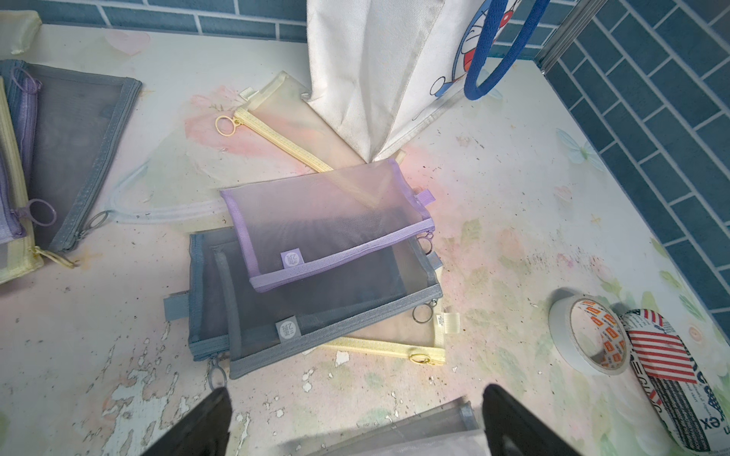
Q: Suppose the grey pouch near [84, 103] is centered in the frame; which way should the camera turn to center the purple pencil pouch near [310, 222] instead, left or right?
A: right
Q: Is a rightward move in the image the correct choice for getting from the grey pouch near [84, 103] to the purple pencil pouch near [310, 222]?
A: yes
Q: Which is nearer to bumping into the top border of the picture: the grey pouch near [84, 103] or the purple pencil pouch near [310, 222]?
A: the grey pouch
